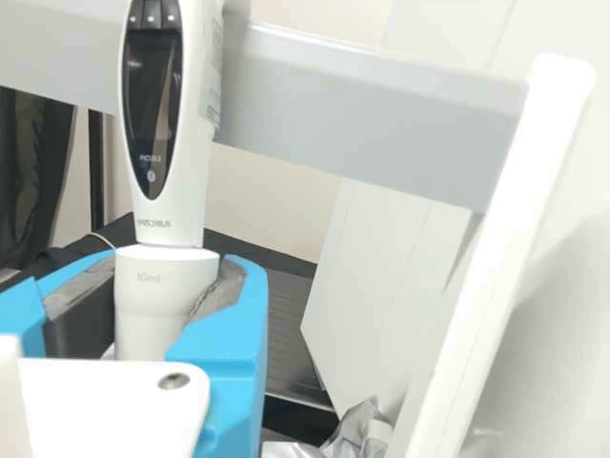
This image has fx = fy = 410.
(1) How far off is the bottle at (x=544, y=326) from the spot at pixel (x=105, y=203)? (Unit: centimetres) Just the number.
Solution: Not in view
